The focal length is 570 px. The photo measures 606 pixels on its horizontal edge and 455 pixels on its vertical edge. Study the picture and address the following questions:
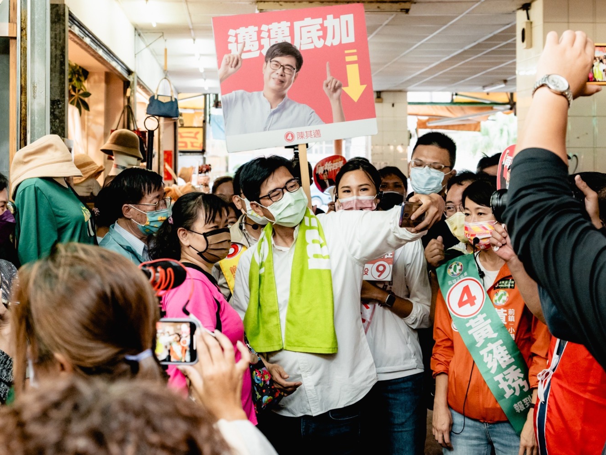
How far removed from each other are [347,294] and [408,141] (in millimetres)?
11660

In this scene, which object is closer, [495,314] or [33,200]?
[495,314]

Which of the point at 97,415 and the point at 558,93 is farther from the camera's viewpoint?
the point at 558,93

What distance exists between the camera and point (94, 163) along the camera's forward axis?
485 centimetres

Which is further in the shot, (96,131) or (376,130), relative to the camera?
(96,131)

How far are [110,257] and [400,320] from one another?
1755mm

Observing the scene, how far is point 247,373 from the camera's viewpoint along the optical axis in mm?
1972

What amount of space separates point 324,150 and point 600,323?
2423cm

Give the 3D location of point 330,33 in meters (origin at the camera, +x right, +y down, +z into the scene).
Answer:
(0.14, -1.01, 2.94)

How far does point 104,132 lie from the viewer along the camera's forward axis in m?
7.63

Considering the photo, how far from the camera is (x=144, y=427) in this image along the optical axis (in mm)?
639

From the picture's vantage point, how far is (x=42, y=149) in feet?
10.0

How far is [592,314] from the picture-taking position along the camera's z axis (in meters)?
0.96

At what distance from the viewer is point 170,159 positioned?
11335 mm

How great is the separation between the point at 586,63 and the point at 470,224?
1.33m

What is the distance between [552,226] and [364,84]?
6.77 feet

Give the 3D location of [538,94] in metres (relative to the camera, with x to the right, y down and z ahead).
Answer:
(0.43, -0.25, 1.05)

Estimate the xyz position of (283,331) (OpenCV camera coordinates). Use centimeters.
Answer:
(-8, 42, 230)

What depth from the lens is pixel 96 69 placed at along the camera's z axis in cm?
717

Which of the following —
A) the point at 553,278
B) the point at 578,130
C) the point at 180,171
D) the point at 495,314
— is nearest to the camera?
the point at 553,278

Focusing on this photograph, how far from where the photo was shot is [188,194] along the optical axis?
243 centimetres

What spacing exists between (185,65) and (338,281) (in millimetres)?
9214

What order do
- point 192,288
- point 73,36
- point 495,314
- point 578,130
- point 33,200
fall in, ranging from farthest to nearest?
point 578,130, point 73,36, point 33,200, point 495,314, point 192,288
